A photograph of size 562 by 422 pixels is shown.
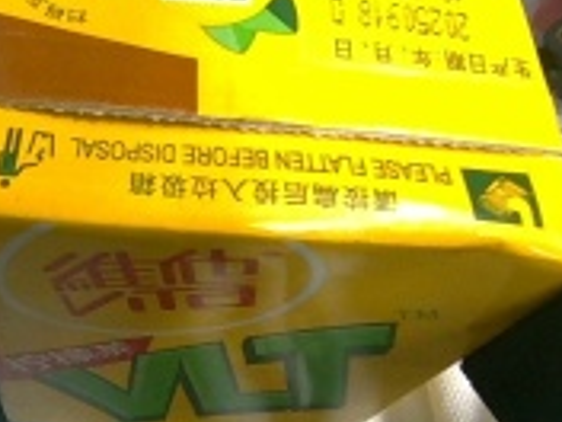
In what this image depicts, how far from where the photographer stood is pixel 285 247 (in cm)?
6.3

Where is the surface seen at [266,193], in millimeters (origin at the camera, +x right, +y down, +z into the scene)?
(-1, -2, 62)

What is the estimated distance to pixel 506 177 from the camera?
0.226ft

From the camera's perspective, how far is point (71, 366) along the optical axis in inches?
3.52

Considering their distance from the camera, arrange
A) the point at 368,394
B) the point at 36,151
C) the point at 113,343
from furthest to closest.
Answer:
the point at 368,394 > the point at 113,343 > the point at 36,151

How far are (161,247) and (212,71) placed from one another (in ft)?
0.059

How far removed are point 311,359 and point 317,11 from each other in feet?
0.139

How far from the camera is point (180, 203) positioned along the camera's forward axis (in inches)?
2.36

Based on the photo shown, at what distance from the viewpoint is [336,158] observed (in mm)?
66

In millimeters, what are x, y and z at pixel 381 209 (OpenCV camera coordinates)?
(9, 0, 64)

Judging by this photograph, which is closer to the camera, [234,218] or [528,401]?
[234,218]

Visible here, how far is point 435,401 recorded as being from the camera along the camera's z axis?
0.164 m

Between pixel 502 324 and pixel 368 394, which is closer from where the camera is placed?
pixel 502 324

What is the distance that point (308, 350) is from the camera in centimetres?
8.6

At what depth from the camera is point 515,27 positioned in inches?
3.07

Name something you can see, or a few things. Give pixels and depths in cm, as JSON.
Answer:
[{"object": "yellow drink carton", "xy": [244, 183], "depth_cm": 6.2}]
